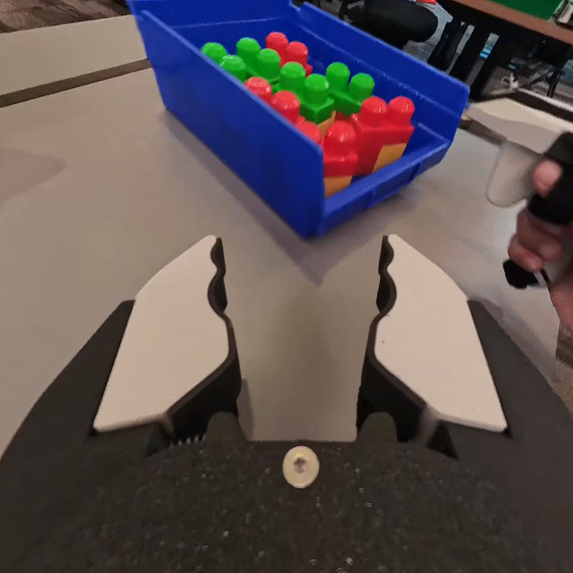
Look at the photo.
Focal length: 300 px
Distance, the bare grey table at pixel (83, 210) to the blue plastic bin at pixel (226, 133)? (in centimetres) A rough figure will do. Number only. 14
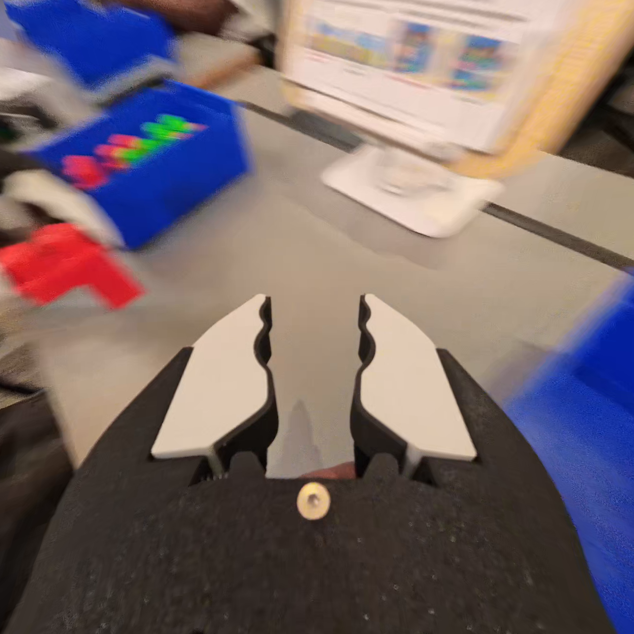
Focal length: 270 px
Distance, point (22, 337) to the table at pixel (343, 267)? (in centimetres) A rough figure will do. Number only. 175
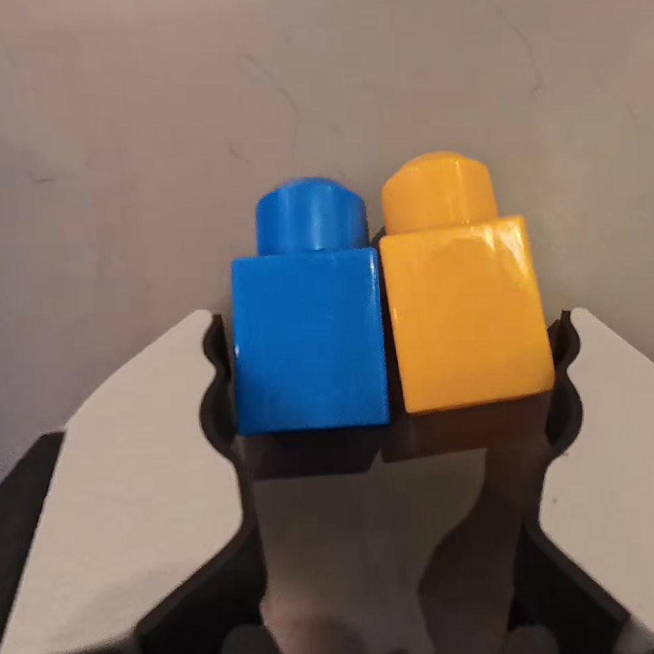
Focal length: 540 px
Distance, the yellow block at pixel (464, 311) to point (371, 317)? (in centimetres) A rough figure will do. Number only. 2
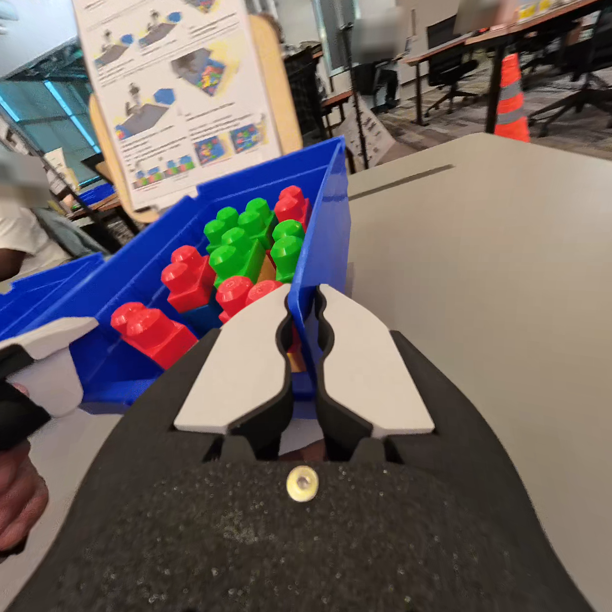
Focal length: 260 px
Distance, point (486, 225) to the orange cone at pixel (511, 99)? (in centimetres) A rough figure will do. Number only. 161
